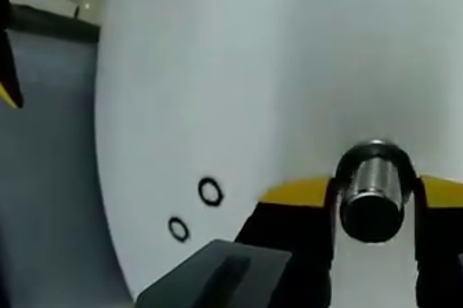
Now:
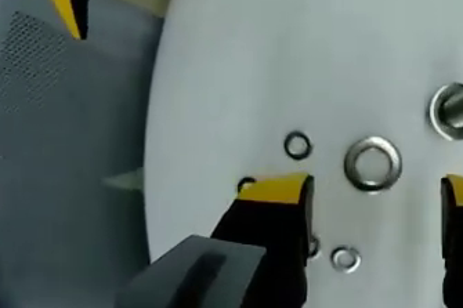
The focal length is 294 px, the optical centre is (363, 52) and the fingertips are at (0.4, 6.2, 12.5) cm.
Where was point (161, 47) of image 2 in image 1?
[98, 71]
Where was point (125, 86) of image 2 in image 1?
[69, 114]
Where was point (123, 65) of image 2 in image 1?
[65, 96]
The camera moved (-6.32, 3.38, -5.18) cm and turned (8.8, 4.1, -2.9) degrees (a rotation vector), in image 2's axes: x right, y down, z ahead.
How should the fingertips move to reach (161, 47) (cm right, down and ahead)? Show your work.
Match in image 1: (98, 71)
Lens distortion: too large to triangulate
Depth by eye ~ 20.2 cm
Right of the camera ~ -16.8 cm
Down from the camera ~ -0.4 cm
Offset = (right, down, depth) - fingertips = (-16.8, -0.4, 20.2) - (0.4, 6.2, 12.5) = (-17.2, -6.6, 7.7) cm
Between the fingers? no
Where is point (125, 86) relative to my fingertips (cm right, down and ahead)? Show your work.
Match in image 1: (69, 114)
Lens distortion: too large to triangulate
Depth by eye ~ 18.3 cm
Right of the camera ~ -19.8 cm
Down from the camera ~ 2.8 cm
Offset = (right, down, depth) - fingertips = (-19.8, 2.8, 18.3) - (0.4, 6.2, 12.5) = (-20.2, -3.4, 5.8) cm
Between the fingers? no
